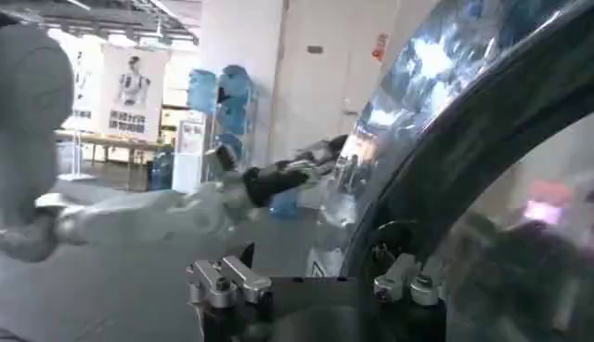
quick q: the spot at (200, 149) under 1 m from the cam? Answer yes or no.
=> no
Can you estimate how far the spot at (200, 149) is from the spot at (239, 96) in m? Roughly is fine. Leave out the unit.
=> 0.6
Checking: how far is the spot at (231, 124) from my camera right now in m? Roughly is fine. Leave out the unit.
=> 2.8
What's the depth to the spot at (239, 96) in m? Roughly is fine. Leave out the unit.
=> 2.8
